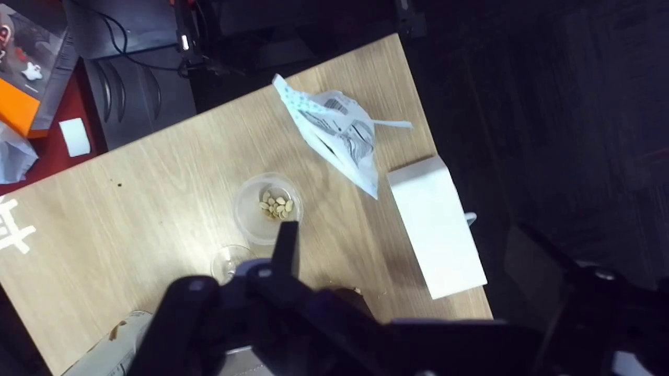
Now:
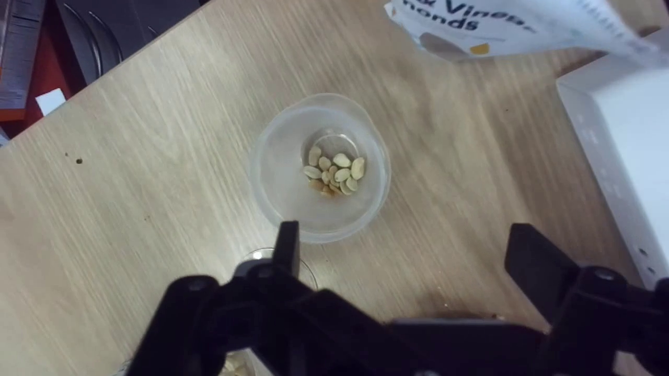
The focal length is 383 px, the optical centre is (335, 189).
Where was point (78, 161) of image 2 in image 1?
[119, 184]
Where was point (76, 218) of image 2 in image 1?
[111, 219]
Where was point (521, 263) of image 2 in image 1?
on the gripper
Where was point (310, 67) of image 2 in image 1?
[267, 150]
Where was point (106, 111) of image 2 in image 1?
[143, 158]
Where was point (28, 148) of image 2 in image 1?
[84, 173]
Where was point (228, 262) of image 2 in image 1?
[209, 253]
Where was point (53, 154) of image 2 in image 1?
[102, 179]
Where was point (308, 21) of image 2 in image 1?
[268, 128]
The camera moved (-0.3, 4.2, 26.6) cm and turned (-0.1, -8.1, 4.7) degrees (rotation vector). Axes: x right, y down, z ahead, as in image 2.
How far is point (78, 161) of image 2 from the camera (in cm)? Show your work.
Match in image 1: (119, 184)
Lens distortion: small
Corrected for the turn = (119, 184) rotated by (0.1, 8.1, -4.7) degrees = (186, 198)
Disparity in x = 186 - 78 = 108 px
Pixels from centre = 186 - 335 = -149 px
Depth = (focal length × move right - pixels from centre × move ahead) / disparity = (383 × (-0.3) - (-149) × 26.6) / 108 = (-114.9 - (-3963.4)) / 108 = 3848.5 / 108 = 35.6 cm
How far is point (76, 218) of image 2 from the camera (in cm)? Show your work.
Match in image 1: (111, 219)
Lens distortion: small
Corrected for the turn = (111, 219) rotated by (0.1, 8.1, -4.7) degrees = (181, 231)
Disparity in x = 181 - 76 = 105 px
Pixels from centre = 181 - 335 = -154 px
Depth = (focal length × move right - pixels from centre × move ahead) / disparity = (383 × (-0.3) - (-154) × 26.6) / 105 = (-114.9 - (-4096.4)) / 105 = 3981.5 / 105 = 37.9 cm
